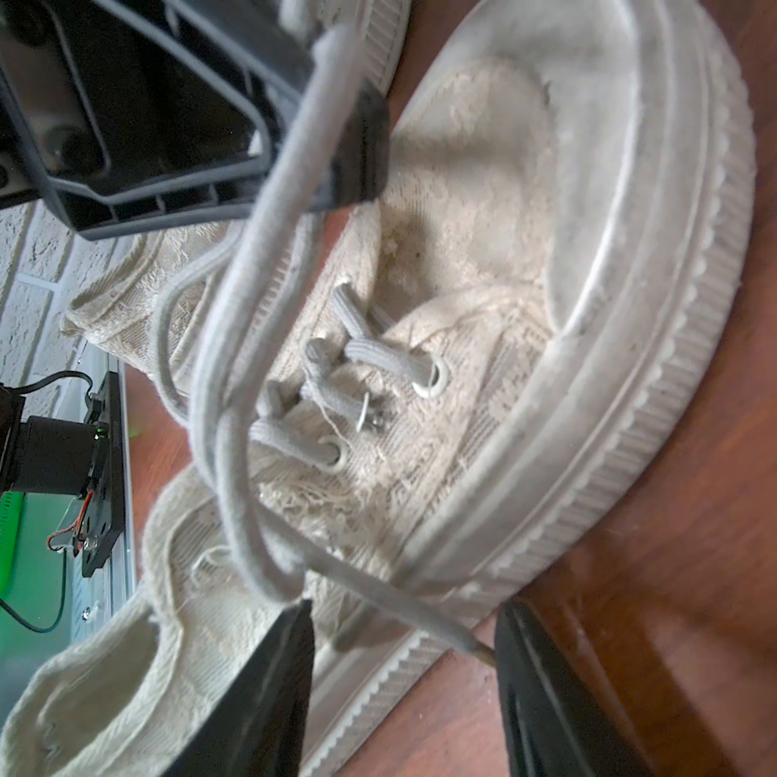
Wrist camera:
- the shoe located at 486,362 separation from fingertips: 57 millimeters
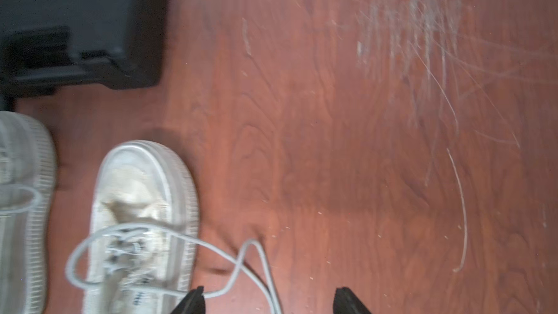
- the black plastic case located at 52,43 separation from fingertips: 364 millimeters
